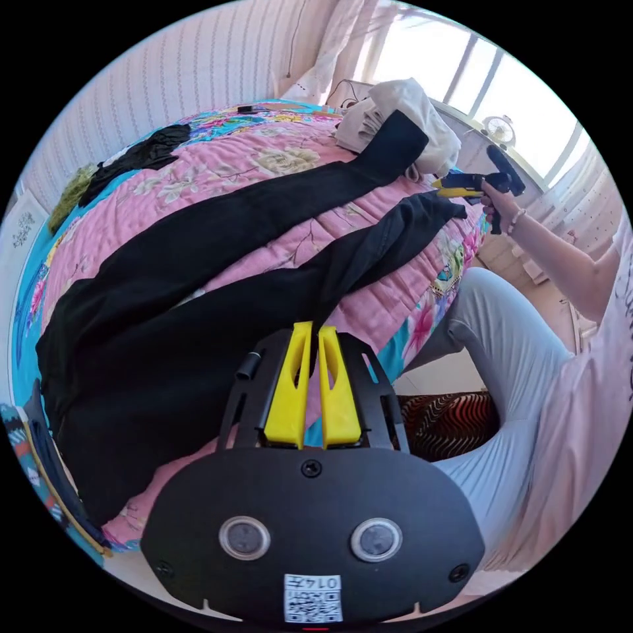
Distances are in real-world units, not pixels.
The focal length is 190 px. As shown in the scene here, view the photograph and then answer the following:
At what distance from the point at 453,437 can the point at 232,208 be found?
568mm

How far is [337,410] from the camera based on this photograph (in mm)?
70

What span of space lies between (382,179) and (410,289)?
1.007 feet

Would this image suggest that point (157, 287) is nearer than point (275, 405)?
No

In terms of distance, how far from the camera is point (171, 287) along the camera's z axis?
0.185 metres

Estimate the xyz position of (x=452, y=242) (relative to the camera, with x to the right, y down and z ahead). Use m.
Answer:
(0.308, -0.184, 0.347)

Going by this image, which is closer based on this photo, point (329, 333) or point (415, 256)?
point (329, 333)

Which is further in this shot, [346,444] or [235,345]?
[235,345]

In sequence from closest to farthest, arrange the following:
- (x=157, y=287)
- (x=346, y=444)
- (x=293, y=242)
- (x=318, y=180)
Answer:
(x=346, y=444) → (x=157, y=287) → (x=293, y=242) → (x=318, y=180)

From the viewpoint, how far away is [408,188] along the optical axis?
382 millimetres

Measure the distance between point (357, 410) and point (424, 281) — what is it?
0.286 meters

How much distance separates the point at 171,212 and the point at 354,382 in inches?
16.28

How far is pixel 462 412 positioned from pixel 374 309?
0.275m

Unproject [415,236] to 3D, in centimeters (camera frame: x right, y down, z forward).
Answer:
(16.4, -14.6, 27.6)

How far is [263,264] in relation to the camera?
227 mm

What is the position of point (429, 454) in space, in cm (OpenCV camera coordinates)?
(21.8, 26.6, 27.5)

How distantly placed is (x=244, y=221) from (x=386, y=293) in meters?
0.236

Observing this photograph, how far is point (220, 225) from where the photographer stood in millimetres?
233

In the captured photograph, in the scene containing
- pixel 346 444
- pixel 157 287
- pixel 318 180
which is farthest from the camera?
pixel 318 180

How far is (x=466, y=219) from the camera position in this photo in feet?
1.358

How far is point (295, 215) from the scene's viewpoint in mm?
270

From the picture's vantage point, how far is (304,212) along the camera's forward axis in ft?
0.908

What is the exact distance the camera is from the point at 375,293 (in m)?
0.245
